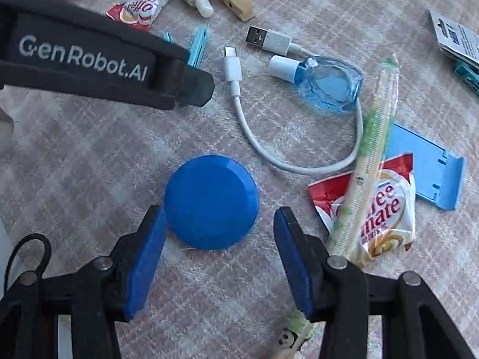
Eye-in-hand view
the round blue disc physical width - 4.9 centimeters.
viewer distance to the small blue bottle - 13.9 centimeters.
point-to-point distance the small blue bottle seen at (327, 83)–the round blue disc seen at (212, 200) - 9.0 centimeters.
